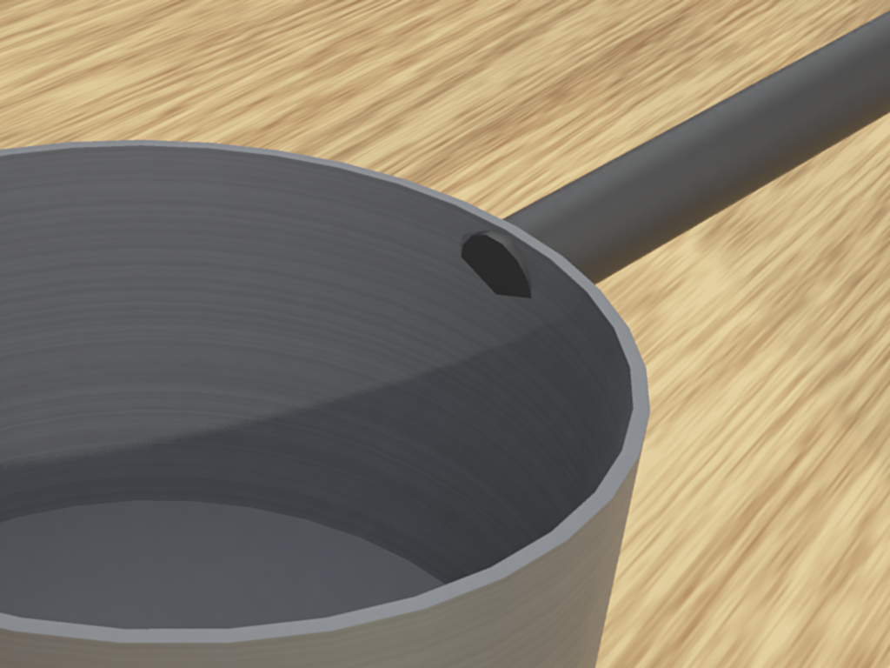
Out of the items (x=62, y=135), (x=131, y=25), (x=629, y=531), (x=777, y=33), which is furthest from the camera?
(x=777, y=33)

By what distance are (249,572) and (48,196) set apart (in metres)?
0.096

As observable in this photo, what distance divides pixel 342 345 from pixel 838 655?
13.3 cm

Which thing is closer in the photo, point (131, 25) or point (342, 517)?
point (342, 517)

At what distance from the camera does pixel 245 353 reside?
1.392ft

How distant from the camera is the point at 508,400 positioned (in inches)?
15.44

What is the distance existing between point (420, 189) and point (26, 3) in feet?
1.264

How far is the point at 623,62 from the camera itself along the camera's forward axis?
2.429 feet

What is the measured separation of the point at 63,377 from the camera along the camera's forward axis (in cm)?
41.9

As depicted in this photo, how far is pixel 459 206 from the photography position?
38.8 cm

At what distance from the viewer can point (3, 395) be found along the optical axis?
414mm

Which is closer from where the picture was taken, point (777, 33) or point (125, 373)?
point (125, 373)

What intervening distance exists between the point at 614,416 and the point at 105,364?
0.436 ft

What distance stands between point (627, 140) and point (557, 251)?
297mm

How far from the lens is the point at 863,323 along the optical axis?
0.566 metres

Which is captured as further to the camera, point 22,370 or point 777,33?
point 777,33

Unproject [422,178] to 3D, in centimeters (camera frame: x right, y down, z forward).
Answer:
(-0.7, -5.2, 62.5)

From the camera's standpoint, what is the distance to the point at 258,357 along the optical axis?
42.5 cm

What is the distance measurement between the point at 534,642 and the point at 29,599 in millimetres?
153

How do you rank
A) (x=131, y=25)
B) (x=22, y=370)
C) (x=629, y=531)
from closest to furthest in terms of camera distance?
(x=22, y=370), (x=629, y=531), (x=131, y=25)

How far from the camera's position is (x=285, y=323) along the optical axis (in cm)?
41.9

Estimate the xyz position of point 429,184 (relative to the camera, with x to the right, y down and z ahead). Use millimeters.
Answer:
(-5, -50, 622)

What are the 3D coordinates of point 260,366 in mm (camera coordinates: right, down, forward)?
(-42, 7, 426)
